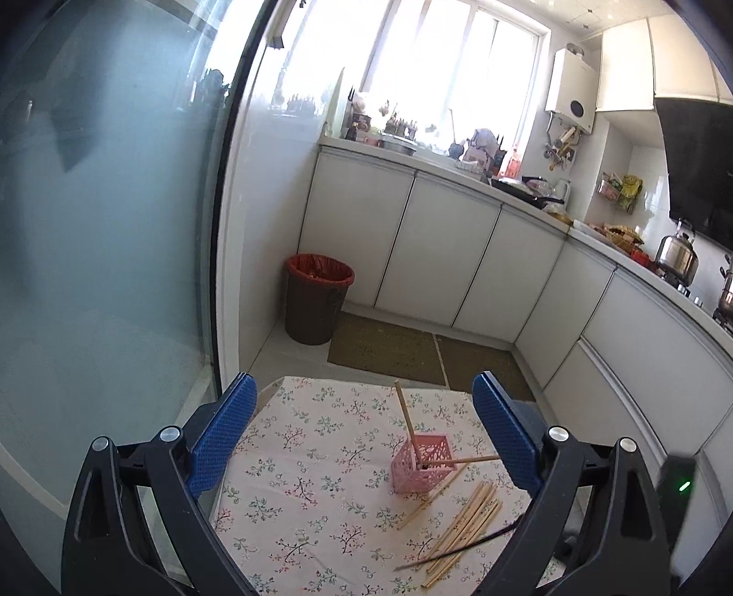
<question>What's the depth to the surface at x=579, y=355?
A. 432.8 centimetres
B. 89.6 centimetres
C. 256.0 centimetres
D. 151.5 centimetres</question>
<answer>B. 89.6 centimetres</answer>
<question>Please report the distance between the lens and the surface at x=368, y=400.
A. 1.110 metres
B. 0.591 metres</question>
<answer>B. 0.591 metres</answer>
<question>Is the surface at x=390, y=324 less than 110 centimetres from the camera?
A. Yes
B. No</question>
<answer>B. No</answer>
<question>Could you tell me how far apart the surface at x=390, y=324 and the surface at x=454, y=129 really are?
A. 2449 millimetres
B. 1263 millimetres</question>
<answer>B. 1263 millimetres</answer>
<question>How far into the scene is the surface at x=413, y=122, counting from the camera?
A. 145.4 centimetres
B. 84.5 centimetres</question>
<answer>A. 145.4 centimetres</answer>
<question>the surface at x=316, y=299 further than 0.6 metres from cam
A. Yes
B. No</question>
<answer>A. Yes</answer>
